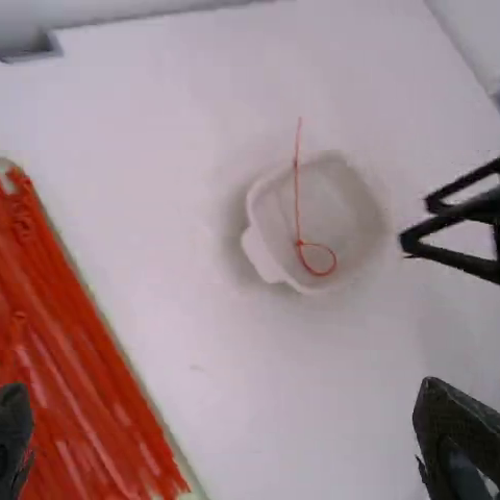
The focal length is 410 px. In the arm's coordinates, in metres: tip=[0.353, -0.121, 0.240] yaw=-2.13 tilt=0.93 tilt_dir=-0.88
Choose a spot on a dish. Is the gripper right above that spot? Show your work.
Dish: at (269, 251)
Going straight down, the gripper lands at: (94, 422)
Offset right in the image ~ 0.146 m
Offset up in the image ~ 0.157 m
Image right, in the arm's axes = (cos(yaw), sin(yaw)) = (cos(-2.13), sin(-2.13)) = (-0.531, -0.848)
Image up, in the arm's axes = (-sin(yaw), cos(yaw)) = (0.848, -0.531)
Move = offset right * image right + offset up * image up = 0.146 * (-0.531, -0.848) + 0.157 * (0.848, -0.531) = (0.056, -0.207) m
New position = tip + move = (0.353, -0.121) + (0.056, -0.207) = (0.409, -0.328) m
Distance to move = sqrt(0.056**2 + (-0.207)**2) = 0.214 m
Lined up (within 0.02 m)? 0.214 >= 0.02, so no
